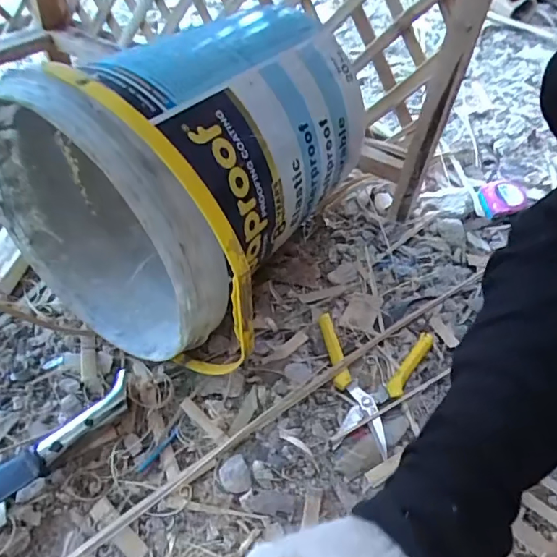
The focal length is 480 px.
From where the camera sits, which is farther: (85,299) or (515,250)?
(85,299)

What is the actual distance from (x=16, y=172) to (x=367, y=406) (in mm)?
469

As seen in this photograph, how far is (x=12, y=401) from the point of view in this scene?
0.522m

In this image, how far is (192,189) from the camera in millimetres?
350

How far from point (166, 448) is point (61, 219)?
31.3 centimetres

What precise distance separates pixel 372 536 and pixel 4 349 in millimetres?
517

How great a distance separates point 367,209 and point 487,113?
18.19 inches

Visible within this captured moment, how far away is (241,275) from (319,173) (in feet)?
0.787

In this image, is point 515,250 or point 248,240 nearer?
point 515,250

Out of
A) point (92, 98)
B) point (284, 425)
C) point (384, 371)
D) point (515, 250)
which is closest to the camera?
point (515, 250)

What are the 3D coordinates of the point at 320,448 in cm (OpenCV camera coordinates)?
(4.5, 18.3, 50.8)

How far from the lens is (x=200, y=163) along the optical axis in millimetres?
430

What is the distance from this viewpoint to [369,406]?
1.729 feet

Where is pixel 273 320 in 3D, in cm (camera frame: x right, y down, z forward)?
(-0.7, 5.2, 59.4)

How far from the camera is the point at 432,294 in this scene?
651 mm

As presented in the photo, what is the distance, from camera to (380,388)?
54.6 cm

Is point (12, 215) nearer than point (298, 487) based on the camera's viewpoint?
No

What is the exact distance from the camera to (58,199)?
59.1 centimetres

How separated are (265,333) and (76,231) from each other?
276 mm

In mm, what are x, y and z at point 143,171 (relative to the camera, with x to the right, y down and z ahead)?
(-104, -82, 374)

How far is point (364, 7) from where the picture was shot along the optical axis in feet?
2.105

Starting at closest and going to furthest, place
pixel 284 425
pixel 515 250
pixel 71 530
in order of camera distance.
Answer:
pixel 515 250, pixel 71 530, pixel 284 425

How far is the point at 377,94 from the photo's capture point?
1.076m
